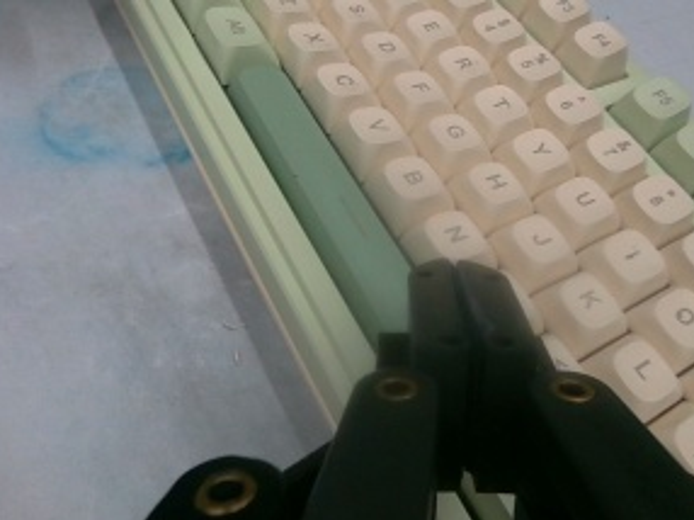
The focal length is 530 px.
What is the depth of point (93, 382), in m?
0.118
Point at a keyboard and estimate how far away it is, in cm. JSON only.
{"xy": [416, 130], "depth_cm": 14.3}
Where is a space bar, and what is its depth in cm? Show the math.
Location: (365, 261)
Edge pixels: (296, 216), (355, 182)
Span in the image = √((355 - 296)² + (216 - 182)²) = 68 px
Physical span ≈ 1.6 cm
Distance = focal length · physical span / span in the image = 530 · 1.6 / 68 = 12.5 cm
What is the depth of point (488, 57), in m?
0.163
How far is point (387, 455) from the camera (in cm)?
6.1
